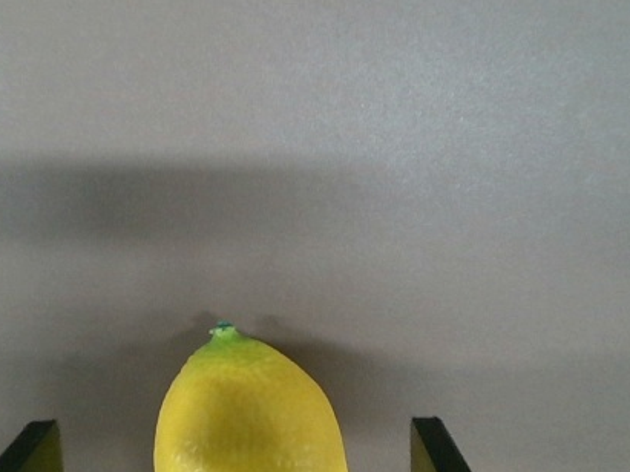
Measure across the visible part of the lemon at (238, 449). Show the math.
Physical span ≈ 5.8 cm
Edges: (155, 449), (342, 449)
Span in pixels = 342 - 155 = 187 px
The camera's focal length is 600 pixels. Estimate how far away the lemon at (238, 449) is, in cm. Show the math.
Depth = focal length * physical span / span in pixels = 600 * 5.8 / 187 = 18.6 cm
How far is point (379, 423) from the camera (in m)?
0.220
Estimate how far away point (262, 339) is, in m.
0.219
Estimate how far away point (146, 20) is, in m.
0.210
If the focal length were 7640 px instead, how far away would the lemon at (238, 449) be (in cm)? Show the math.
Depth = focal length * physical span / span in pixels = 7640 * 5.8 / 187 = 237.0 cm
